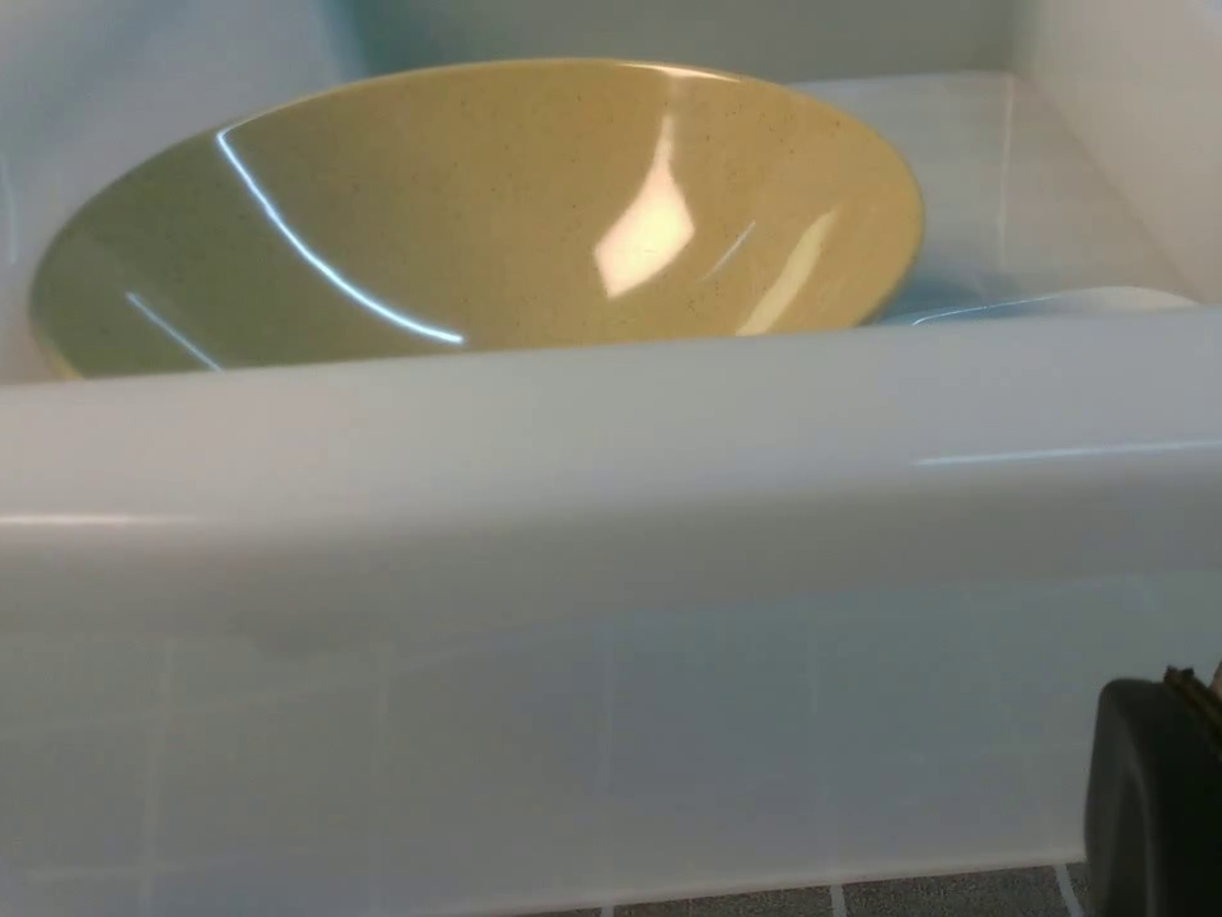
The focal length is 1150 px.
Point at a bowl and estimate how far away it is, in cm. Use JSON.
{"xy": [475, 217], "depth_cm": 38.3}
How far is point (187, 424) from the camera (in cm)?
13.4
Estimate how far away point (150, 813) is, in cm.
18.2
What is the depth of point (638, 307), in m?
0.376
